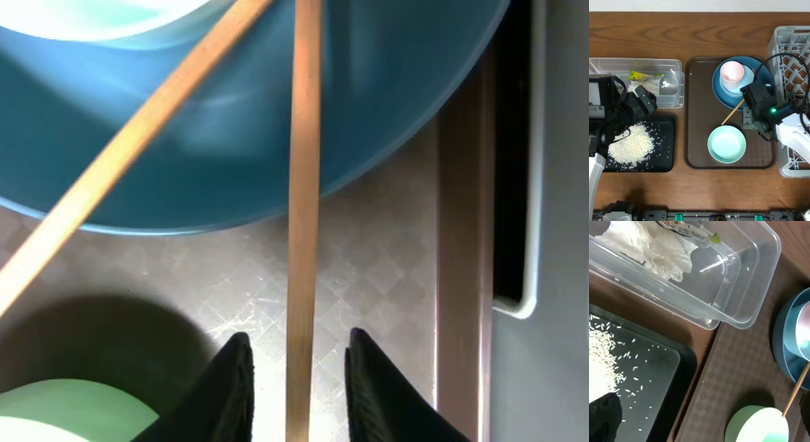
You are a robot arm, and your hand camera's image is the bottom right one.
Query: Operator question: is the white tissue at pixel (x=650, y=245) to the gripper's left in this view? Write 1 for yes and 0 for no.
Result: 1
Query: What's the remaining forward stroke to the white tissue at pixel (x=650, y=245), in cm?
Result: 18.8 centimetres.
